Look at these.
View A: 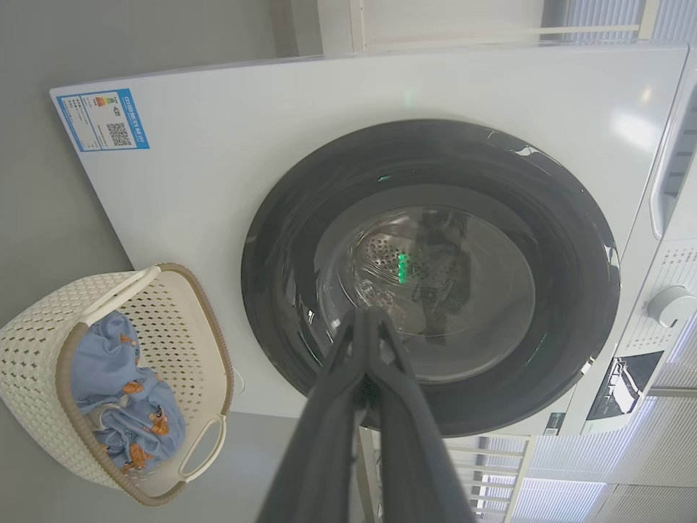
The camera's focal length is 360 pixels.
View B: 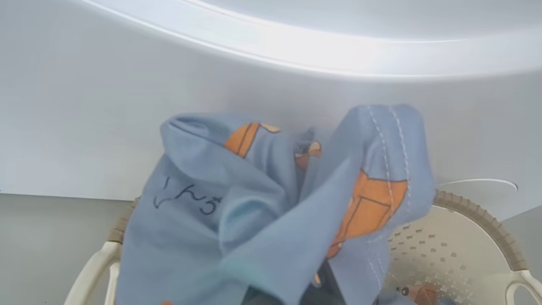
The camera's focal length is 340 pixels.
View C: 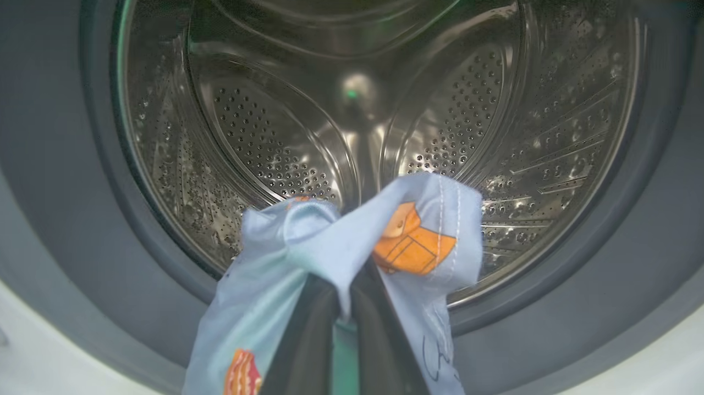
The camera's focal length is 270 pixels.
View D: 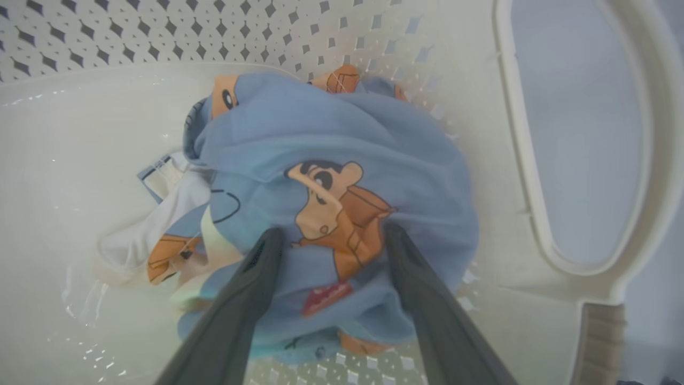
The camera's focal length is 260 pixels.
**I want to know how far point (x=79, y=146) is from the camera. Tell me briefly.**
Looks like 15.9 cm.

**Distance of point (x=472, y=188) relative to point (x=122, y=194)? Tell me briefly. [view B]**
Around 32.4 cm.

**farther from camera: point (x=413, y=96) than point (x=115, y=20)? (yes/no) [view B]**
Yes

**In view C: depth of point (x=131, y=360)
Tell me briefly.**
It's 11.9 cm away.

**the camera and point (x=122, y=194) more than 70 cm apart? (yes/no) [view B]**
No

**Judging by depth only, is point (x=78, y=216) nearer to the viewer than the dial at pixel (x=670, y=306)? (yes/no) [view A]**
No

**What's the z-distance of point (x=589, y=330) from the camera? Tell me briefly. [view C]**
Looks like 14.9 cm.

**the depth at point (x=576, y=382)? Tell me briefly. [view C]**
Somewhere near 14.4 cm.

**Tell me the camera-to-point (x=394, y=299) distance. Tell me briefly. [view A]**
I'd say 53.2 cm.

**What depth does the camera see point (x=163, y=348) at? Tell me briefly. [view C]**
Close to 13.7 cm.

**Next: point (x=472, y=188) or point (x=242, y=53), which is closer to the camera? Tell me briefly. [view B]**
Going with point (x=242, y=53).

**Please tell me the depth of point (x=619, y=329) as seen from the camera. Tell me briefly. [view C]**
It's 13.7 cm away.

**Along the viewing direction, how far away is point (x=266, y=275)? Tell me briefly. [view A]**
Point (x=266, y=275) sits about 45.9 cm away.

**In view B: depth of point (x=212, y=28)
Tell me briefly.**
About 16.2 cm.

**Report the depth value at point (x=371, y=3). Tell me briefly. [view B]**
That's 15.6 cm.

